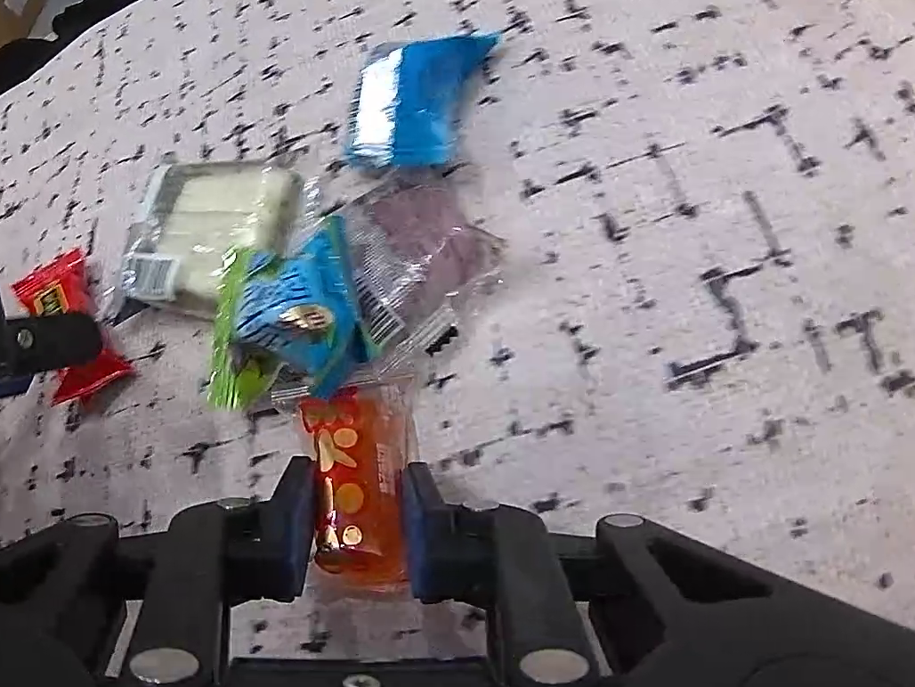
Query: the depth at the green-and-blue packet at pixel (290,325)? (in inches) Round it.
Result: approximately 7 inches
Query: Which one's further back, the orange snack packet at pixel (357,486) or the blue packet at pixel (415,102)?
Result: the blue packet
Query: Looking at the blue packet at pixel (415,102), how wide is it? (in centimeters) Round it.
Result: approximately 3 centimeters
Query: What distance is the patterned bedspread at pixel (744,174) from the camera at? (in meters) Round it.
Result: approximately 0.16 meters
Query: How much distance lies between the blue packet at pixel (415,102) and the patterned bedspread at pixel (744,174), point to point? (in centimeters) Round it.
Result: approximately 10 centimeters
